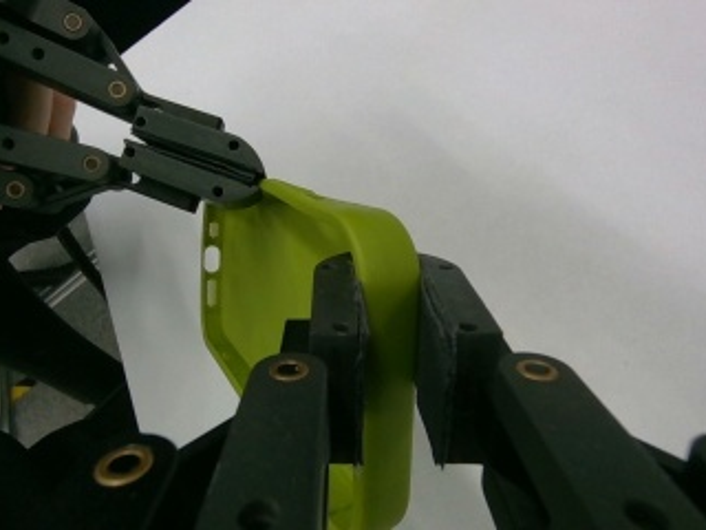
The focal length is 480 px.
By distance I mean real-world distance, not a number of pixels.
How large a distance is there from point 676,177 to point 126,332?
286 millimetres

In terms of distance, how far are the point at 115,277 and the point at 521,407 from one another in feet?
0.980

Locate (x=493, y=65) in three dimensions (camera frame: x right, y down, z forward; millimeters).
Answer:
(77, -111, 267)

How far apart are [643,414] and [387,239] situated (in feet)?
0.426

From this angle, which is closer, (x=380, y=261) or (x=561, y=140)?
(x=380, y=261)

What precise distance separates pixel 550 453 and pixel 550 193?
18.5 centimetres

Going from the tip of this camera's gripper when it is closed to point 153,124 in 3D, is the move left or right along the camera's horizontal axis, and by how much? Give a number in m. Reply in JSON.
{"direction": "left", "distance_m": 0.061}

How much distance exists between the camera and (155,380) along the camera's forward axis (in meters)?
0.252

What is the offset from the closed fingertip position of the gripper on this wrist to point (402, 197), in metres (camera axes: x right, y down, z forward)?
(0.019, -0.041, 0.135)

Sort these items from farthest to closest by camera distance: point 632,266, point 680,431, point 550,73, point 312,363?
point 550,73 → point 632,266 → point 680,431 → point 312,363

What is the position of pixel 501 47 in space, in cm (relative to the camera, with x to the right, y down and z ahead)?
(8.3, -12.2, 27.0)

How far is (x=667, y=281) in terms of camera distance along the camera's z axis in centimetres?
18.2

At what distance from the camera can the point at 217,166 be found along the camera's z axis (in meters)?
0.134

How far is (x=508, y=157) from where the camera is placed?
0.234 metres

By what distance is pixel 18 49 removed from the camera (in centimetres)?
13.2

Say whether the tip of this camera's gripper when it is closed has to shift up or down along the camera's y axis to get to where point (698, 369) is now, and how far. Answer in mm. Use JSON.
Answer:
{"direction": "down", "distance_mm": 29}

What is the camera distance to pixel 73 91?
13.8 centimetres

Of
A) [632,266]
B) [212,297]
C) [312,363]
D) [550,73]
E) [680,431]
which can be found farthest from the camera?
[550,73]

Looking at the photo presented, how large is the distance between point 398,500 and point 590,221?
6.15 inches

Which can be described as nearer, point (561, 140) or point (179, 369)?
point (561, 140)

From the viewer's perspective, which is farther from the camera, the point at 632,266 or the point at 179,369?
the point at 179,369

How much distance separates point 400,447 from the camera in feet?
0.303

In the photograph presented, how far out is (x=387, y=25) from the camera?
0.319 m

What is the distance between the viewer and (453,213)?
23.2cm

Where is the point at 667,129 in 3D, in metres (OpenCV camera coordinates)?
(0.136, -0.059, 0.210)

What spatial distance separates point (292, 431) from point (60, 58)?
0.134m

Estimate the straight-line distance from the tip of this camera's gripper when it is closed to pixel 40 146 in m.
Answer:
0.105
